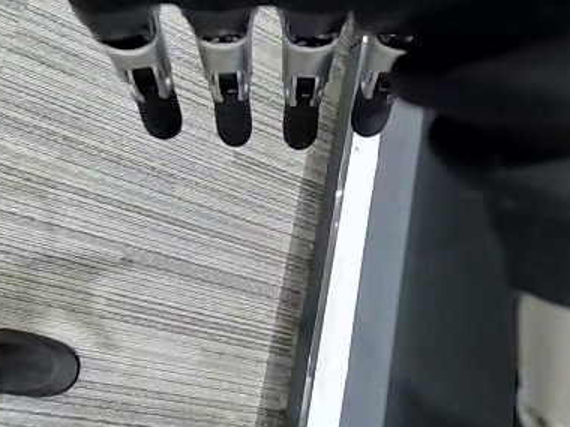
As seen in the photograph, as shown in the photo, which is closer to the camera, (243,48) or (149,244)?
(243,48)

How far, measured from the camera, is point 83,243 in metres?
0.614

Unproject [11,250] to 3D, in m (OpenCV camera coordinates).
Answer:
(-0.330, 0.046, 0.583)

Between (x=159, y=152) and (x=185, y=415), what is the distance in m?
0.365

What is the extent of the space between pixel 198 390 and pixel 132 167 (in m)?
0.320

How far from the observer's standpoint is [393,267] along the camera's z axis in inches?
23.90

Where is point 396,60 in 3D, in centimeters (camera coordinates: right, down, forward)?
(1.5, -2.1, 6.5)

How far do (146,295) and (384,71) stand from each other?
1.866 feet

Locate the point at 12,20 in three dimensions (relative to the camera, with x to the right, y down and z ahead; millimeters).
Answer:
(-347, -246, 633)

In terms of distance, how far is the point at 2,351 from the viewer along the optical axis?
0.521 meters

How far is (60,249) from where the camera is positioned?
0.603 meters

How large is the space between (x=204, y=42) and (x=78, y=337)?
0.532 m

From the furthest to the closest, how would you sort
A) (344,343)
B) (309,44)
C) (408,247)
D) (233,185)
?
1. (233,185)
2. (408,247)
3. (344,343)
4. (309,44)

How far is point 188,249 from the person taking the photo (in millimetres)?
670

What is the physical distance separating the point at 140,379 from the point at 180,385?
0.054 metres

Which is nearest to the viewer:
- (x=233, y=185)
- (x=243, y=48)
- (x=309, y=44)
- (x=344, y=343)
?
(x=309, y=44)

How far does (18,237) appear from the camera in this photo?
0.589 m

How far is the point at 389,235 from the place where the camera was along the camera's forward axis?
61.3cm

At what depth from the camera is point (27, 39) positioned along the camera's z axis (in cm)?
63.6

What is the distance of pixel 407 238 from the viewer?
2.052ft

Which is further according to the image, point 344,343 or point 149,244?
point 149,244

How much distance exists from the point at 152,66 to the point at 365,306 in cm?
48.3

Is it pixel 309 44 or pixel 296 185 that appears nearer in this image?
pixel 309 44
